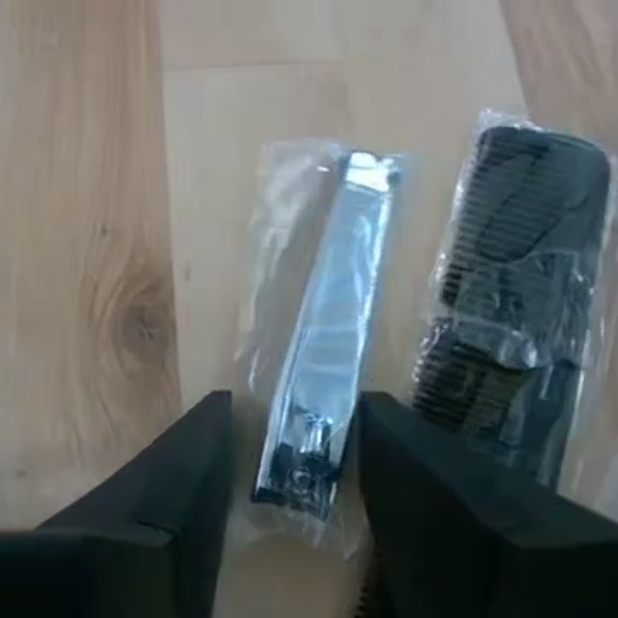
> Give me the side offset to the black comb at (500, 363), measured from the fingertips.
1.6in right
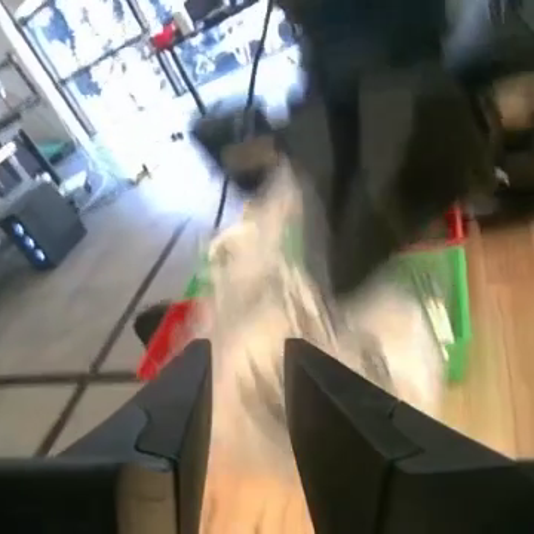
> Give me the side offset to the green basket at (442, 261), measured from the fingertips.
7.6in right
